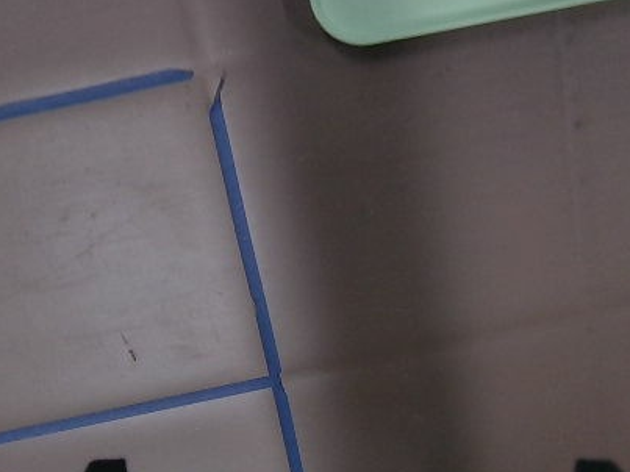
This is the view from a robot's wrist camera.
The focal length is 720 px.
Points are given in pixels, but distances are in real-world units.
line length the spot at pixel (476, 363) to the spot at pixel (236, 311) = 0.19 m
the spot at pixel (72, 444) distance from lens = 0.56 m
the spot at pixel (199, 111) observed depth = 0.50 m
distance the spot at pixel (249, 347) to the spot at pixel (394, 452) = 0.15 m
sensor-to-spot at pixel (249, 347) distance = 0.55 m
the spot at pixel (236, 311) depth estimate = 0.54 m
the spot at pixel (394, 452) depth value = 0.58 m
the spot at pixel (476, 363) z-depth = 0.57 m
